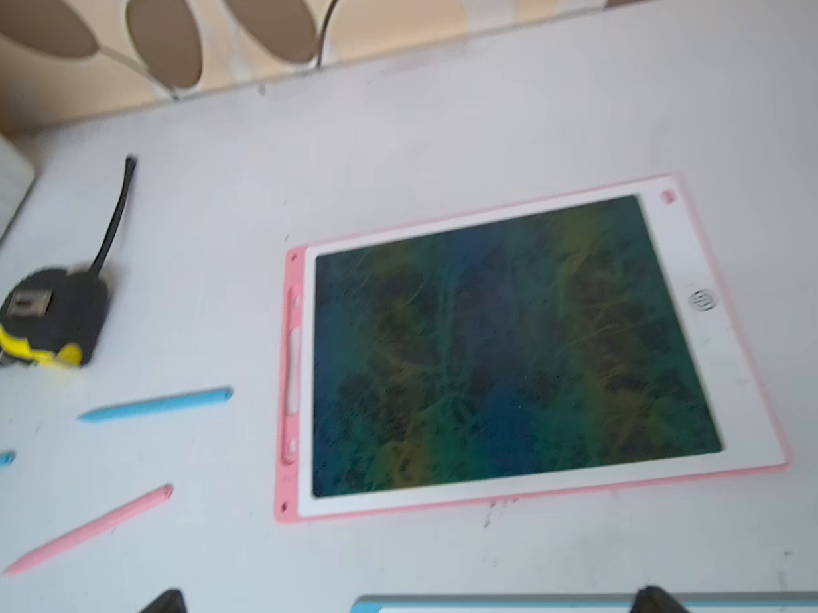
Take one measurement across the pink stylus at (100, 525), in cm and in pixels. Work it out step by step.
True size ≈ 12.3 cm
Edges: (3, 573), (172, 490)
Size in the image = √((172 − 3)² + (573 − 490)²) = 188 px
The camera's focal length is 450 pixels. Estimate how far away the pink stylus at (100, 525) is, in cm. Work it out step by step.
Distance from the camera = focal length × true size ÷ size in the image = 450 × 12.3 ÷ 188 = 29.4 cm
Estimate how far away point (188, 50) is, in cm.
42.9
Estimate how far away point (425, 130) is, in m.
0.37
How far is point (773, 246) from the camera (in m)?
0.28
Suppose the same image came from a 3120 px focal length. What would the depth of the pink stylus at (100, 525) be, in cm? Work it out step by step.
Distance from the camera = focal length × true size ÷ size in the image = 3120 × 12.3 ÷ 188 = 204.1 cm
